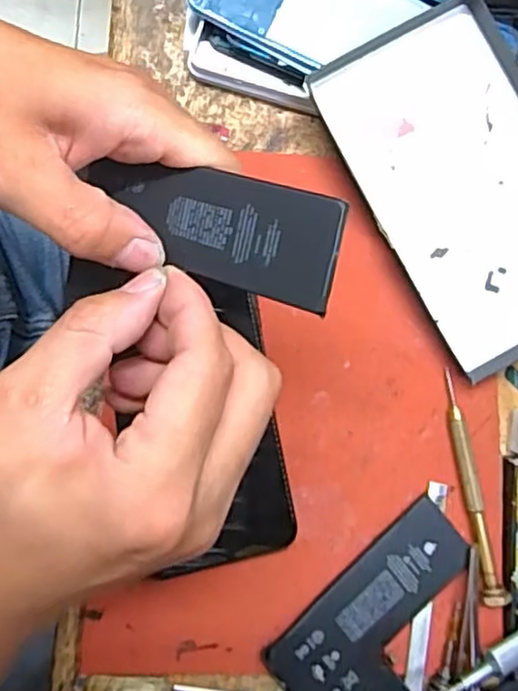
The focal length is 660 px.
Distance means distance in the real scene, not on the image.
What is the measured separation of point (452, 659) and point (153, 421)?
229 millimetres

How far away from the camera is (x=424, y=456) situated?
0.35 metres

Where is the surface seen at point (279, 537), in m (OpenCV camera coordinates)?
(0.010, 0.088, 0.342)

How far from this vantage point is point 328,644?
1.131 ft

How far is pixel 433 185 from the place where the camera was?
340mm

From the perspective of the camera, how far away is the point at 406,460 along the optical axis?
0.35m

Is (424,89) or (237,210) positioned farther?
(424,89)

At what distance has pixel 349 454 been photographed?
0.35 m

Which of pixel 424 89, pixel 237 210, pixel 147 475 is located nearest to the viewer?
pixel 147 475

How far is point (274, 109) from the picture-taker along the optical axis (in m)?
0.35

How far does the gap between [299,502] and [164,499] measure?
0.16 m

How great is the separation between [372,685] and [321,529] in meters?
0.07

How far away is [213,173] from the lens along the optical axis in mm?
229

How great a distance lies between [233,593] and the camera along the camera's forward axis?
1.140ft

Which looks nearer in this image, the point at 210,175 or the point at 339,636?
the point at 210,175

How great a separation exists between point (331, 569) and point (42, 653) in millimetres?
217

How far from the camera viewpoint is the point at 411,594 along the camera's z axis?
0.35 meters

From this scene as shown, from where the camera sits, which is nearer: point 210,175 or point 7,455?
point 7,455

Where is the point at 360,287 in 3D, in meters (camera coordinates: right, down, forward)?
(0.054, -0.033, 0.349)

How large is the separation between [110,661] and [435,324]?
0.737 feet

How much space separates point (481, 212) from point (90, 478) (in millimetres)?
245

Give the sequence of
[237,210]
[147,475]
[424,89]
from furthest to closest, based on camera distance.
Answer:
[424,89] → [237,210] → [147,475]

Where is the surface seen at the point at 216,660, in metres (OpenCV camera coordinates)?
(-0.020, 0.143, 0.348)
